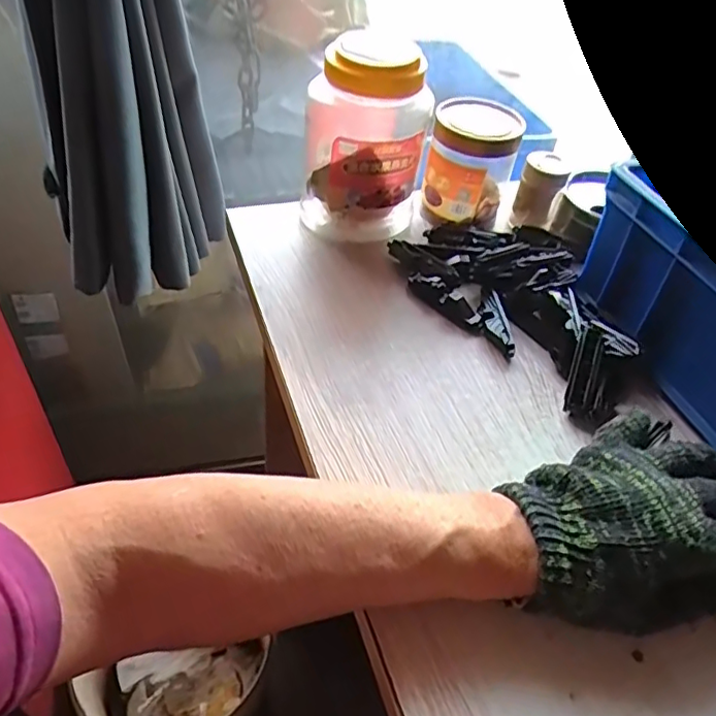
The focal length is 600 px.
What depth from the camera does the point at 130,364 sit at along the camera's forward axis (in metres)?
1.247

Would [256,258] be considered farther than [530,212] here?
No

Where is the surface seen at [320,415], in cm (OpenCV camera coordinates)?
(-2.7, 4.2, 43.9)

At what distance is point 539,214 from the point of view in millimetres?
636

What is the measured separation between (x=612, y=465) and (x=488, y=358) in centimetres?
16.4

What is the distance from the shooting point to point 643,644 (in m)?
0.343

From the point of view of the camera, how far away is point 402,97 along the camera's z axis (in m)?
0.526

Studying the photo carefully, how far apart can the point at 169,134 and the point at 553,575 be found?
57.8 cm

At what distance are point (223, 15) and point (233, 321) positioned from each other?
62.4cm

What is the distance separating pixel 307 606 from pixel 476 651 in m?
0.097

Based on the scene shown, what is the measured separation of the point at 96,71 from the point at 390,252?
32.2cm

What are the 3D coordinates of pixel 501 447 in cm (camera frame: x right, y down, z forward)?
(10.5, 6.5, 44.2)

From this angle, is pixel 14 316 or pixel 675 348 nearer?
pixel 675 348

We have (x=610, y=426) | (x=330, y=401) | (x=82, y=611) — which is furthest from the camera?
(x=330, y=401)

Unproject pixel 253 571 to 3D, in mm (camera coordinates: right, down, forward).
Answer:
(-50, 102, 288)

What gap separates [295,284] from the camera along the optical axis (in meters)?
0.556

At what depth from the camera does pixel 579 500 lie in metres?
0.340

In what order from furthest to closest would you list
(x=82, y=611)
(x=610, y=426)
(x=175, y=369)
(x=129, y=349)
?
1. (x=175, y=369)
2. (x=129, y=349)
3. (x=610, y=426)
4. (x=82, y=611)

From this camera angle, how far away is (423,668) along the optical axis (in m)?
0.323

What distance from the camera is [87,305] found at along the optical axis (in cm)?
110.0

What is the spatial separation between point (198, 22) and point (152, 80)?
15.32 inches

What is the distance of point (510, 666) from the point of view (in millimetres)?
327

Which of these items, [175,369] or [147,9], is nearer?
[147,9]
